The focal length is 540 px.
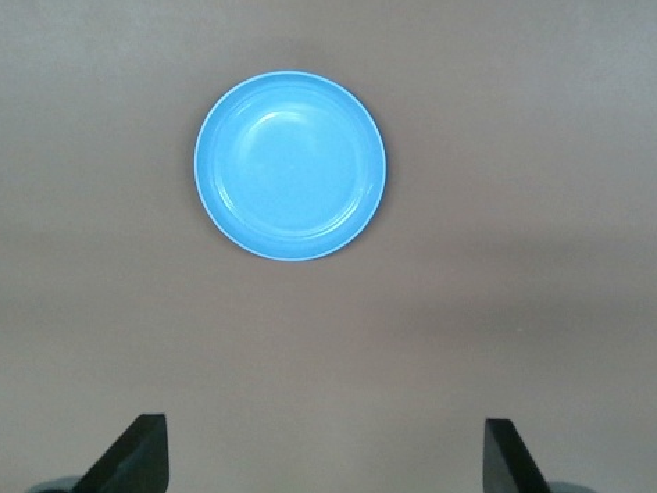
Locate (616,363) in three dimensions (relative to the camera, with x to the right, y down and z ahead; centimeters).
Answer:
(35.5, 14.4, 64.1)

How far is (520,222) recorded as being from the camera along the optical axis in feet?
1.968

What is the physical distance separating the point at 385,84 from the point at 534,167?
0.190 metres

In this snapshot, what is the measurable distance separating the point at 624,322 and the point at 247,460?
0.490m

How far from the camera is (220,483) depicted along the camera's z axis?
2.239 ft

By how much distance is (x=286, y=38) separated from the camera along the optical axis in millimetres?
553

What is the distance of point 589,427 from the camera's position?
2.172 feet

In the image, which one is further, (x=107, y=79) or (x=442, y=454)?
(x=442, y=454)

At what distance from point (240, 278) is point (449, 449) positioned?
0.336 metres

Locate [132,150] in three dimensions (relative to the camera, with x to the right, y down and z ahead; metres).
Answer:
(-0.207, -0.102, 0.583)

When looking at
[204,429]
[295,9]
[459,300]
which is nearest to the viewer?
[295,9]

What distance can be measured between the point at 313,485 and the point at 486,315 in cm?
30.5

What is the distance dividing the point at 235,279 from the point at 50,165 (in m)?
0.229

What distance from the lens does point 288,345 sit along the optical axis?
0.637m

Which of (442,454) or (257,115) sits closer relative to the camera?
(257,115)

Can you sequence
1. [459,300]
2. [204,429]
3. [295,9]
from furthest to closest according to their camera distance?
1. [204,429]
2. [459,300]
3. [295,9]

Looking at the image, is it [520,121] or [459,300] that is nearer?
[520,121]

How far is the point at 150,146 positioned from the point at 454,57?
13.25 inches

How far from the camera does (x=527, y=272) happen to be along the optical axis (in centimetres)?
61.4

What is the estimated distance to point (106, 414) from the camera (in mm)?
659

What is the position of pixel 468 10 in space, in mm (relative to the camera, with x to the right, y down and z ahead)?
(147, -247, 545)

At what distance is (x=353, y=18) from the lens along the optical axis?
1.797ft

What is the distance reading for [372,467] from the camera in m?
0.677
